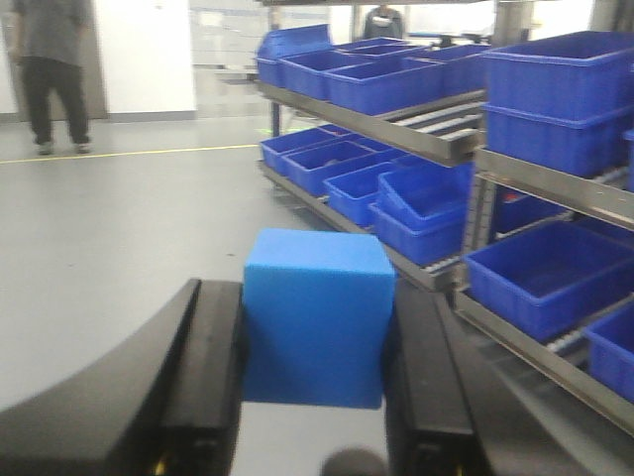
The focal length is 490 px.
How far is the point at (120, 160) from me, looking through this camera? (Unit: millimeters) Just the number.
4533
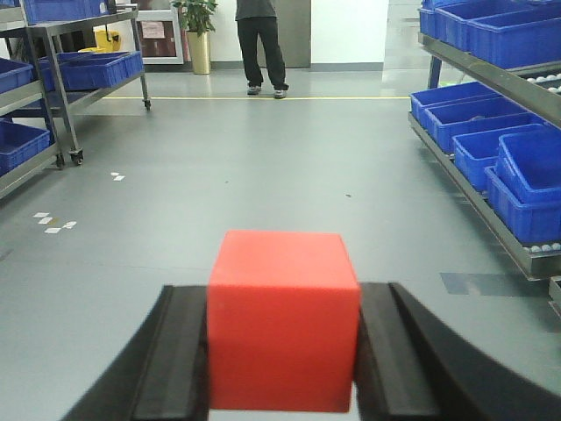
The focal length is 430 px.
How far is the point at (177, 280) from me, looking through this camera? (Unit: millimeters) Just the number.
1685
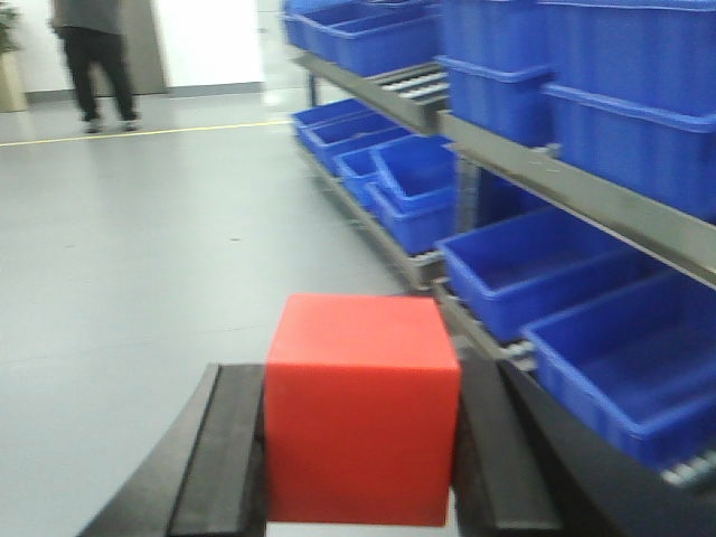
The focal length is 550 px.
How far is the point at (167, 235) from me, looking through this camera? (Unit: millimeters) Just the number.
2784
